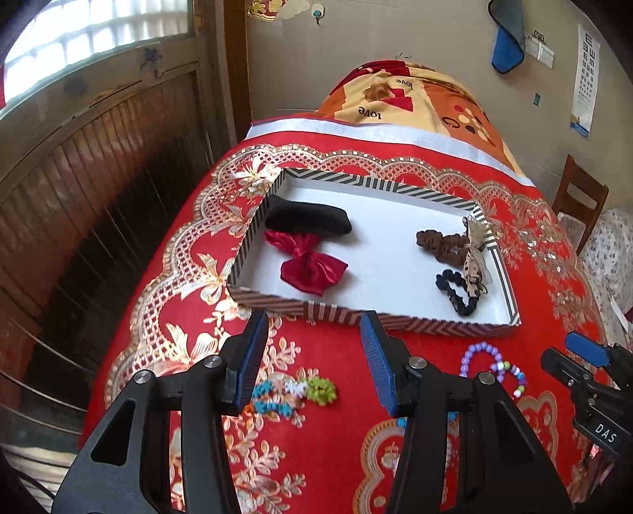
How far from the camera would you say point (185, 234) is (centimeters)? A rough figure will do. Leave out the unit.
32
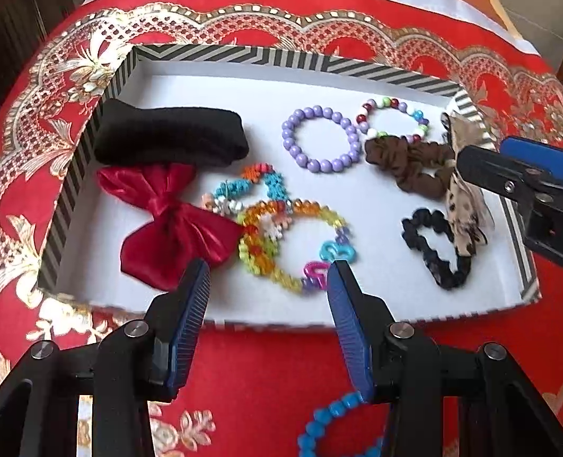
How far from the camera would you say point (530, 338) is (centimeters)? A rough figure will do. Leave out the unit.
20
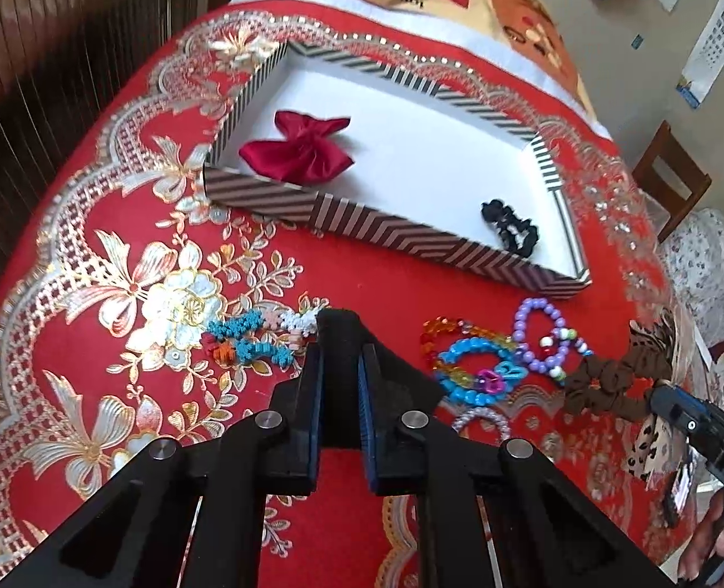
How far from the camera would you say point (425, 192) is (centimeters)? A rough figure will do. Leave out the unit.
29
